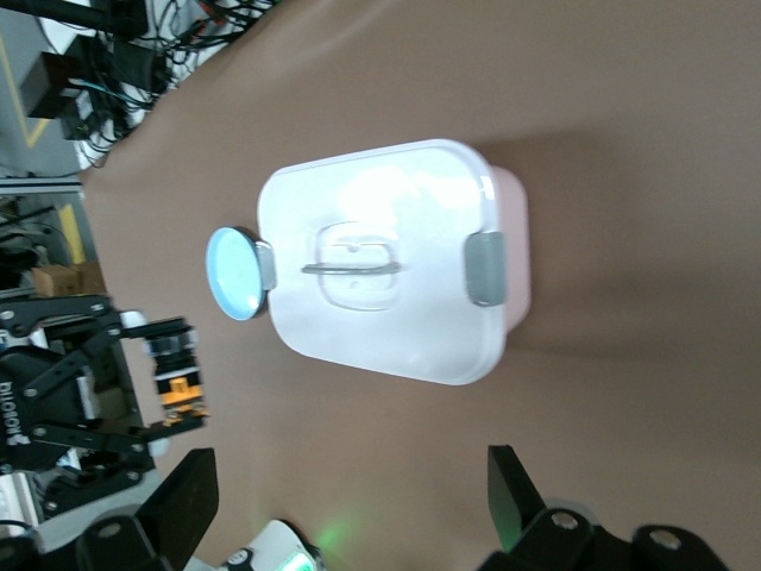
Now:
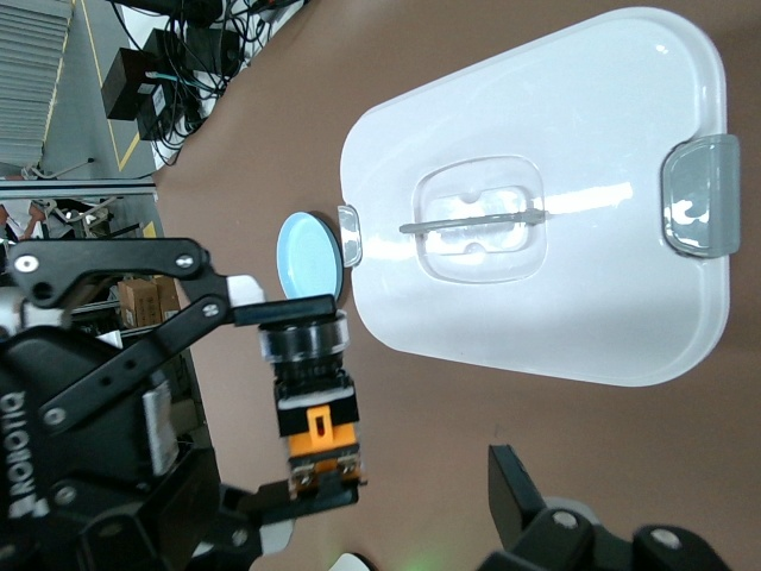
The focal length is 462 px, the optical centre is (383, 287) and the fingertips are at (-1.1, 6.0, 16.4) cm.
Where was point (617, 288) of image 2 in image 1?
[441, 321]
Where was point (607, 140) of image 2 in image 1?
[432, 224]
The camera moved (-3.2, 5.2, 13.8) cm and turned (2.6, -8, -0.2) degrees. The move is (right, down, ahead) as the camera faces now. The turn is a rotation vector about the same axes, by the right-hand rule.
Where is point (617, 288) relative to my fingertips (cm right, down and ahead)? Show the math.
Same point in image 1: (441, 321)
Lens distortion: small
Corrected for the turn = (441, 321) rotated by (-2.6, 8, 0.2) degrees = (508, 344)
Parallax in x = 508 − 617 = -109 px
Pixels from centre = 508 − 383 = 125 px
Depth = (focal length × move right − pixels from centre × move ahead) / parallax = (462 × (-3.2) − 125 × 13.8) / (-109) = (-1478.4 − 1725) / (-109) = -3203.4 / (-109) = 29.4 cm
Right of the camera = (x − centre x) × depth / focal length = (617 − 383) × 29.4 / 462 = 14.9 cm
Down from the camera = (y − centre y) × depth / focal length = (288 − 287) × 29.4 / 462 = 0.1 cm
From the fingertips = (right, down, depth) − fingertips = (14.9, 0.1, 29.4) − (-1.1, 6.0, 16.4) = (16.0, -5.9, 13.0) cm
Is that point where the fingertips would close? no
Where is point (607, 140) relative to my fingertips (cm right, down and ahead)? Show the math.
Same point in image 1: (432, 224)
Lens distortion: small
Corrected for the turn = (432, 224) rotated by (-2.6, 8, 0.2) degrees = (498, 244)
Parallax in x = 498 − 607 = -109 px
Pixels from centre = 498 − 383 = 115 px
Depth = (focal length × move right − pixels from centre × move ahead) / parallax = (462 × (-3.2) − 115 × 13.8) / (-109) = (-1478.4 − 1587) / (-109) = -3065.4 / (-109) = 28.1 cm
Right of the camera = (x − centre x) × depth / focal length = (607 − 383) × 28.1 / 462 = 13.6 cm
Down from the camera = (y − centre y) × depth / focal length = (140 − 287) × 28.1 / 462 = -8.9 cm
From the fingertips = (right, down, depth) − fingertips = (13.6, -8.9, 28.1) − (-1.1, 6.0, 16.4) = (14.7, -14.9, 11.7) cm
Is that point where the fingertips would close? no
